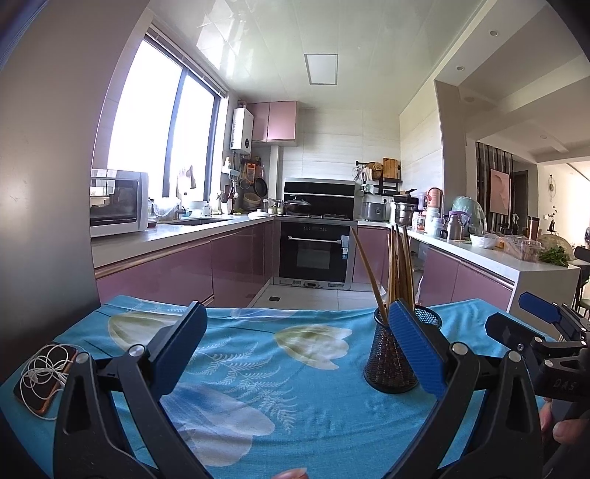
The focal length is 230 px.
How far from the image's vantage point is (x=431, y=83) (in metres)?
1.505

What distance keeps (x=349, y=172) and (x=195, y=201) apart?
1.974 meters

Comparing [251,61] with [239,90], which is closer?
[251,61]

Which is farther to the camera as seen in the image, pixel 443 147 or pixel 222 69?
pixel 222 69

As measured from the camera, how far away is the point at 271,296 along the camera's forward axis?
7.529 ft

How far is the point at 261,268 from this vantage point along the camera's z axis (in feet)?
7.314

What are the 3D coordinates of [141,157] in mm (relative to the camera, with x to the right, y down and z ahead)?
(-1109, -575, 1267)

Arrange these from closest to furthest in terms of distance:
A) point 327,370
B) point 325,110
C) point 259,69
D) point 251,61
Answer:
point 327,370
point 251,61
point 259,69
point 325,110

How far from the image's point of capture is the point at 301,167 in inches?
116.40

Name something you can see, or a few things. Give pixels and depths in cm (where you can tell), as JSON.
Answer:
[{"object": "cup", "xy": [384, 354], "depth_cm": 23.4}, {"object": "tangled white earphone cable", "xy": [44, 376]}, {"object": "oven", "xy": [313, 254], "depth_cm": 251.9}]

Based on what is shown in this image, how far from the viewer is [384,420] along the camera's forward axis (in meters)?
0.178

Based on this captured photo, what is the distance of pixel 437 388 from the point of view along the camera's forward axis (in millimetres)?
59

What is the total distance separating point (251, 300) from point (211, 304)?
803 mm

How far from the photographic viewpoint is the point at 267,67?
1.776 meters

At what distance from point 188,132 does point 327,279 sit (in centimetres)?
215.5

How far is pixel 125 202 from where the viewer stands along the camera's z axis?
695 mm

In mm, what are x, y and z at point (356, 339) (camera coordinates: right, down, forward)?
(102, 176, 355)

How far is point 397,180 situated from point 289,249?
1.693m
